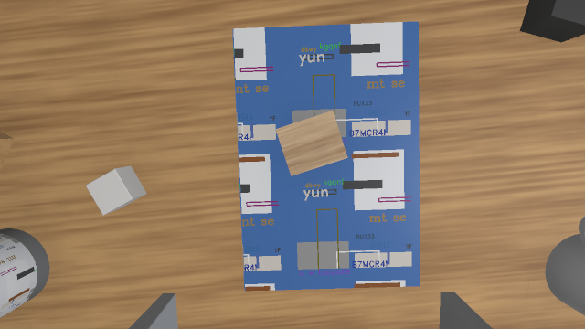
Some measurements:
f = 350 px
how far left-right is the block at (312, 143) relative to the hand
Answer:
0.2 in to the right
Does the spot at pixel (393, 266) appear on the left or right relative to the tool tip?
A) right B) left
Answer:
A) right
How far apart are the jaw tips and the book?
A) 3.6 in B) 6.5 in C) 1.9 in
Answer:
B) 6.5 in
